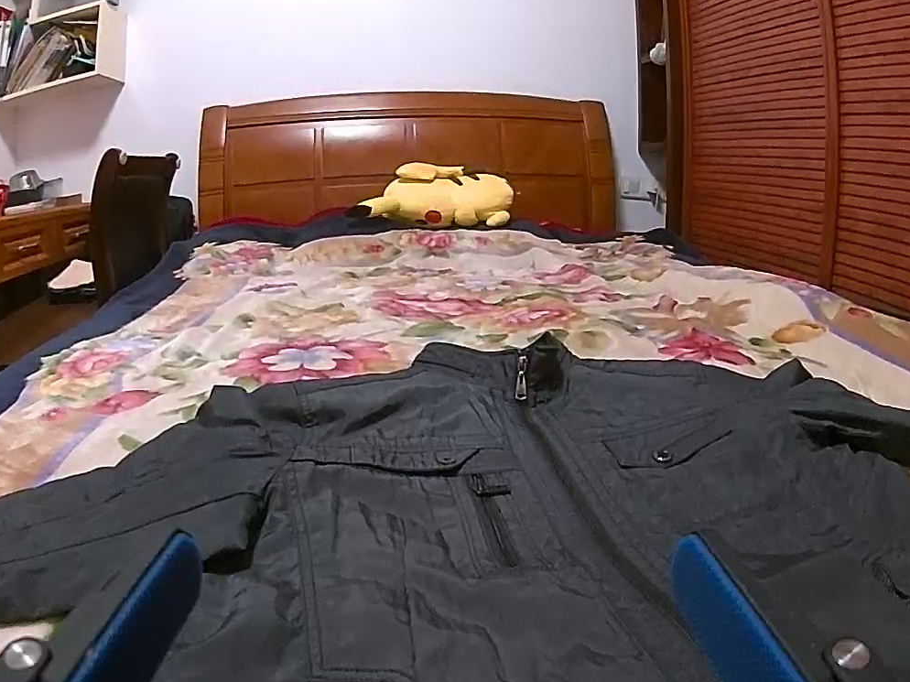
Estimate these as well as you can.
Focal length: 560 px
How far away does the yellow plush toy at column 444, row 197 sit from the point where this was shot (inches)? About 65.5 inches.
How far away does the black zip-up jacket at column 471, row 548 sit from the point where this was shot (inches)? About 13.0 inches.
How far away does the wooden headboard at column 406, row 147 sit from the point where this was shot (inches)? About 71.9 inches.
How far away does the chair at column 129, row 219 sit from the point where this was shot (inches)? About 47.7 inches.
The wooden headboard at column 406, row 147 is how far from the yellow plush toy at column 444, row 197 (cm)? About 31.3 centimetres.
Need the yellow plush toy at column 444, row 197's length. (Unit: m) About 0.402 metres.
